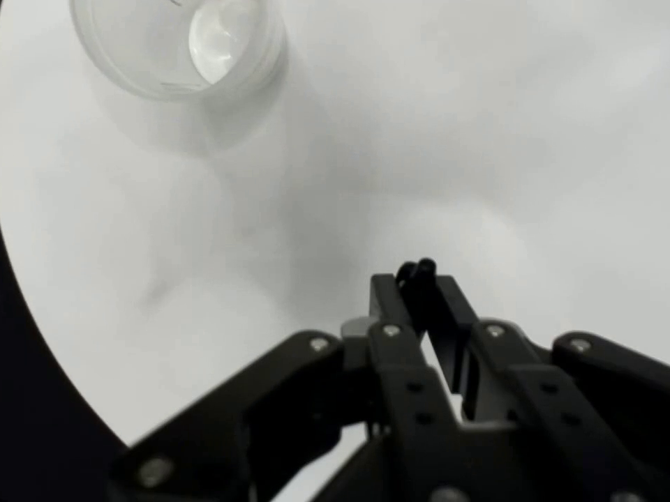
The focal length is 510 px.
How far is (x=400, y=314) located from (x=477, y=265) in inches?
9.02

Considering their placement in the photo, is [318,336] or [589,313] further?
[589,313]

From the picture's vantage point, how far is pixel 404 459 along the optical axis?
7.7 cm

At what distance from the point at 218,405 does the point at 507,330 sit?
73 millimetres

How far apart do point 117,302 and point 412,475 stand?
0.36 meters

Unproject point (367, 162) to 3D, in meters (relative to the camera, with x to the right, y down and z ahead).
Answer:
(0.022, -0.060, 0.346)

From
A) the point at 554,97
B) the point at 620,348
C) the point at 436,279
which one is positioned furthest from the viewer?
the point at 554,97

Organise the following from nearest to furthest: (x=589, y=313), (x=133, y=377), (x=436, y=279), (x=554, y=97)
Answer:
(x=436, y=279) < (x=554, y=97) < (x=589, y=313) < (x=133, y=377)

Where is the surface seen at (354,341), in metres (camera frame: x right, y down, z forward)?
(0.005, 0.023, 0.132)

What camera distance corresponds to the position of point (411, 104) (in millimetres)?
335

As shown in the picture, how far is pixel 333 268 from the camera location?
0.36 meters

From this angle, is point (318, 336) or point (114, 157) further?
point (114, 157)

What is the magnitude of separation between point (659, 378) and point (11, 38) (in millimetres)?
421

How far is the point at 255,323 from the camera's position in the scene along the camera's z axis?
0.38m

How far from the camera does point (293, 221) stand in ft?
1.18

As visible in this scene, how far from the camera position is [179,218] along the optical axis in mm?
369

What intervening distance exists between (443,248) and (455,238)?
0.01 metres

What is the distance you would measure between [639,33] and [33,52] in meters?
0.40

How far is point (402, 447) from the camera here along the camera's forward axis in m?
0.08

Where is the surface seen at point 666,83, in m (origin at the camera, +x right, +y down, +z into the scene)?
(0.200, -0.102, 0.317)

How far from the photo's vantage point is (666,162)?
12.88 inches

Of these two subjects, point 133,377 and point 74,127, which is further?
point 133,377

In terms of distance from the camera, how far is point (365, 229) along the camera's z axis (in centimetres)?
35.7
